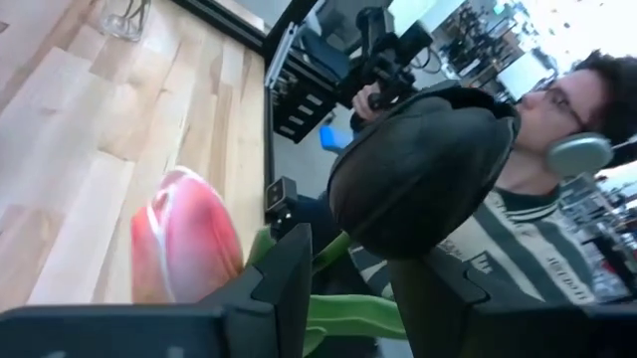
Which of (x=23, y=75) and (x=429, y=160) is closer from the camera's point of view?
(x=429, y=160)

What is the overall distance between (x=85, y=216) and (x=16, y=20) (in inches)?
11.87

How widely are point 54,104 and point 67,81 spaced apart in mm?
50

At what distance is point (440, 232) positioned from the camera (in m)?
0.082

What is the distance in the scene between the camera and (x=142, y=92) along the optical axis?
19.14 inches

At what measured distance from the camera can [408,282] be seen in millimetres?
86

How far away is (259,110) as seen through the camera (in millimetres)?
662

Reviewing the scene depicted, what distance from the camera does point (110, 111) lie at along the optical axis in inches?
16.97

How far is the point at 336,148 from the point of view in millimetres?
1069

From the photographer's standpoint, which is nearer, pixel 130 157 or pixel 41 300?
pixel 41 300

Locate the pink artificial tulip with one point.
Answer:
(184,250)

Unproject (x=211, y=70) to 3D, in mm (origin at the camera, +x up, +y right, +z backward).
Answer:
(220, -215, -629)

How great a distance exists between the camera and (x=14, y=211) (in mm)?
298

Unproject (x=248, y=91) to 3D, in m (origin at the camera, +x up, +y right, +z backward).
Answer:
(0.189, -0.152, -0.675)

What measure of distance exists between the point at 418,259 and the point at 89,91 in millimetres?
501

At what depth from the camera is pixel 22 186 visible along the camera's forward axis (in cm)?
31.1

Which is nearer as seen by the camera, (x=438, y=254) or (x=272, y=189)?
(x=438, y=254)

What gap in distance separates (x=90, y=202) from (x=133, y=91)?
20.6 centimetres
